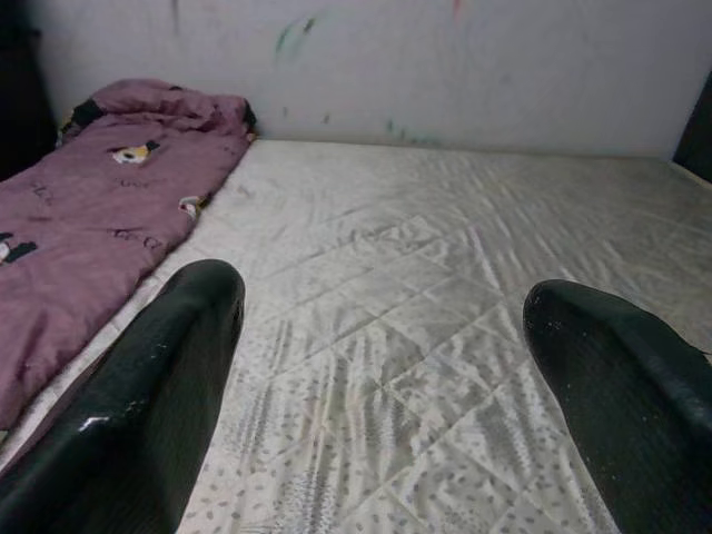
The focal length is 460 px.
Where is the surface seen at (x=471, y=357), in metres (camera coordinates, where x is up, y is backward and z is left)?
(-0.123, -0.605, -0.150)

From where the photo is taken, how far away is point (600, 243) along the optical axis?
89.1 cm

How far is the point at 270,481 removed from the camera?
0.449 metres

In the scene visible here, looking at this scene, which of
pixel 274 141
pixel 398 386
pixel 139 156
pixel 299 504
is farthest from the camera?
pixel 274 141

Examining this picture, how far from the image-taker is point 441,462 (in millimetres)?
473

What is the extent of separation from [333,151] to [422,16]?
0.412 meters

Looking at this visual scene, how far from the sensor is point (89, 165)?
1.009 meters

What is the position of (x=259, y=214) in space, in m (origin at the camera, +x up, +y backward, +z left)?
(0.104, -0.915, 0.200)

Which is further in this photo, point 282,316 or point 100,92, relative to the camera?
point 100,92

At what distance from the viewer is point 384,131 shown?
1.310 m

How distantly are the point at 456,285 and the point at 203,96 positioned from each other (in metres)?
0.881

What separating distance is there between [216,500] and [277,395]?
13.4 cm

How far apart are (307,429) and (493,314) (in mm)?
338

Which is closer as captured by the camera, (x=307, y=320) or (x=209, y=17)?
(x=307, y=320)

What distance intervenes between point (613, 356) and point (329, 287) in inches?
25.82

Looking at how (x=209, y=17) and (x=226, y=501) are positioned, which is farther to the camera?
(x=209, y=17)

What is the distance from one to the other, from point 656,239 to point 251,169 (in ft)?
2.981

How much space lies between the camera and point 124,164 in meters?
1.023

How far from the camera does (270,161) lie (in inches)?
45.45

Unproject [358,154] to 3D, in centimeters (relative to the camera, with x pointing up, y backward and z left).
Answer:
(30.4, -123.2, 0.0)

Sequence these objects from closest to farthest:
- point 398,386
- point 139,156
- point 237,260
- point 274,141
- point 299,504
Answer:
point 299,504 → point 398,386 → point 237,260 → point 139,156 → point 274,141

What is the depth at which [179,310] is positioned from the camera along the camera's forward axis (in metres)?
0.076

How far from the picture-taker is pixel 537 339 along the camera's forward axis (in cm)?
9.7
